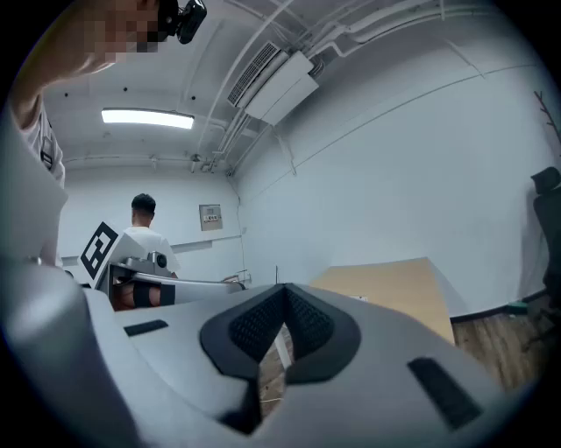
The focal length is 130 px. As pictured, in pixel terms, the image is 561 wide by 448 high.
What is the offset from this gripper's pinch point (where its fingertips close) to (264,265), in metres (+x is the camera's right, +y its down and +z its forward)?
(-0.345, 0.789, 2.326)

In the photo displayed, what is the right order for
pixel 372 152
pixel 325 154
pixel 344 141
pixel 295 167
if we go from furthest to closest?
pixel 295 167, pixel 325 154, pixel 344 141, pixel 372 152

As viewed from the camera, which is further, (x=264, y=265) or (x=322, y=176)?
(x=264, y=265)

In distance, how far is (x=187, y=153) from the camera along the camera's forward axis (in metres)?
2.070

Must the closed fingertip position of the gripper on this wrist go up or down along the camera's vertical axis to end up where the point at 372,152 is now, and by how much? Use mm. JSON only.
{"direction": "up", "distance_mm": 710}

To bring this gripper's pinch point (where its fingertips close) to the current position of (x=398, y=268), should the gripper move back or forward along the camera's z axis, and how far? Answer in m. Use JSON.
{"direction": "forward", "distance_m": 0.719}

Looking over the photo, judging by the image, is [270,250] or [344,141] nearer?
[344,141]

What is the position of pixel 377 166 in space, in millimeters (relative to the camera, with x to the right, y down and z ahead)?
(875, -509, 1021)

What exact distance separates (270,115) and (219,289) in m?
2.045

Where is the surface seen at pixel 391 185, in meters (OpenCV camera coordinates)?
(0.957, -0.322, 0.952)

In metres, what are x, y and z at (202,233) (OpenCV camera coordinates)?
(-1.592, 0.232, 2.370)

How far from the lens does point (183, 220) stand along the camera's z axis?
2.187m

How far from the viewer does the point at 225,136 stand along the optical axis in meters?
1.915

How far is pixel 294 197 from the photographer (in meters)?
1.787

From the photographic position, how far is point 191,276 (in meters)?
2.116

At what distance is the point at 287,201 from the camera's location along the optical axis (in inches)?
74.14

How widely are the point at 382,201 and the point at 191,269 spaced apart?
3070 mm

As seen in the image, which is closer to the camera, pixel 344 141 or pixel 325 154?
pixel 344 141

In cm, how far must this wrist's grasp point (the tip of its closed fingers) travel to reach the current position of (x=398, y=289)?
91.5

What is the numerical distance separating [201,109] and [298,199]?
2006mm

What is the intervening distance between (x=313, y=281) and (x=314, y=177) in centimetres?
116.8

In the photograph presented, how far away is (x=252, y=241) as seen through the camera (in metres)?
2.669

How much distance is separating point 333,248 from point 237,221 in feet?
7.181

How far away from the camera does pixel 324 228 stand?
1.495m

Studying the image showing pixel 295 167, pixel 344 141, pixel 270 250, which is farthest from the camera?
pixel 270 250

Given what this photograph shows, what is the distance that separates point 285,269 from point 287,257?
234 mm

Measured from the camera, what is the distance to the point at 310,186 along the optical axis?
1.587 m
